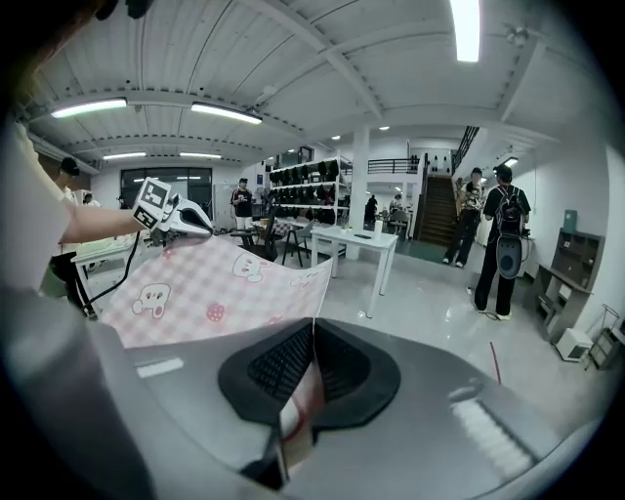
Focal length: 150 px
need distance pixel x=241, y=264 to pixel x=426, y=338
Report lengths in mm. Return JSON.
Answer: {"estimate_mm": 1392}
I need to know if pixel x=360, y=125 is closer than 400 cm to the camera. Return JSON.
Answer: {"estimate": true}
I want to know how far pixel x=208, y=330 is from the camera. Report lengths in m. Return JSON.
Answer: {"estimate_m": 0.181}
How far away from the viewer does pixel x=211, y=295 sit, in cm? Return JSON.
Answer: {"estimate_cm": 24.8}
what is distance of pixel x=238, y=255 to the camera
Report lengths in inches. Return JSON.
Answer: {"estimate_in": 15.2}
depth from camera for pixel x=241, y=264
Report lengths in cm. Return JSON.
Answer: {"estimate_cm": 35.8}
